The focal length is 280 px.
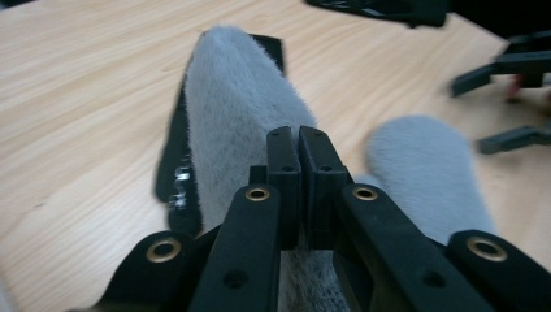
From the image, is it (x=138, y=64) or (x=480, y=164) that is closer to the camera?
(x=480, y=164)

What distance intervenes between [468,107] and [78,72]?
0.404 m

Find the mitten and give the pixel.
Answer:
(241, 117)

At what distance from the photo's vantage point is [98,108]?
0.831 feet

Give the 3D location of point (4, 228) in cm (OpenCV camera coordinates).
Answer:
(-18.6, 4.9, 19.3)

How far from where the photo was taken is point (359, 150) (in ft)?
0.845

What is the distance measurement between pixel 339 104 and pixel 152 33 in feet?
0.729

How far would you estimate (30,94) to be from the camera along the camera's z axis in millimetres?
254

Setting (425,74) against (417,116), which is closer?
(417,116)

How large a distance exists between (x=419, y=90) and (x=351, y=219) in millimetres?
290

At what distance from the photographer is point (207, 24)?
0.332 meters

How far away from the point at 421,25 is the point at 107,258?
0.434 meters

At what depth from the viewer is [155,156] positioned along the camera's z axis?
0.767 feet

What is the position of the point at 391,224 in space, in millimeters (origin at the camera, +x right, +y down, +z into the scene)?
(26, 15, 64)

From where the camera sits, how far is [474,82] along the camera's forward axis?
285 millimetres

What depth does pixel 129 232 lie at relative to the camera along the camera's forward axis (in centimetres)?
20.0

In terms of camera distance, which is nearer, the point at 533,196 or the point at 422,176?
the point at 422,176

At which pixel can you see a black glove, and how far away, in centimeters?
(174, 161), 21.8 centimeters

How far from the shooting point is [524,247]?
0.224 meters
